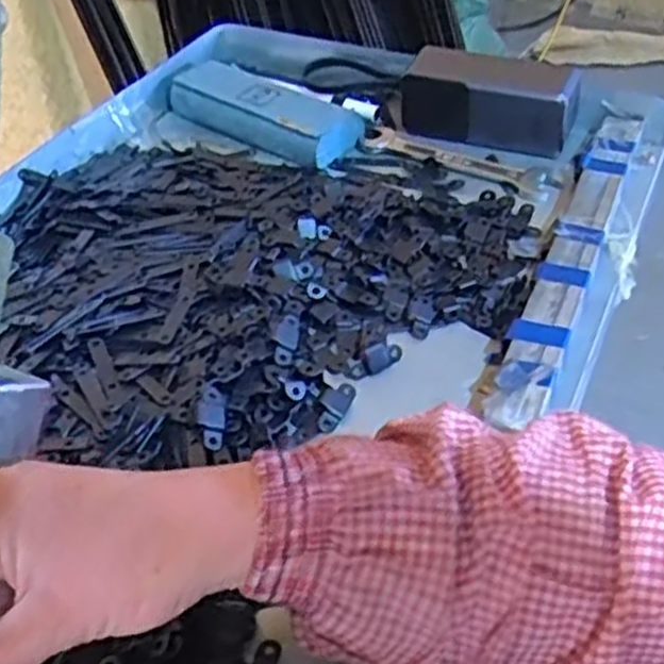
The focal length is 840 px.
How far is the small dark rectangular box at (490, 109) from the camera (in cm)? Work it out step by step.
Edge pixels: (400, 85), (576, 112)
Actual size ≈ 13.7 cm
Apparent size = √((576 - 400)² + (112 - 85)²) = 178 px
Depth = focal length · actual size / apparent size = 840 · 13.7 / 178 = 64.7 cm
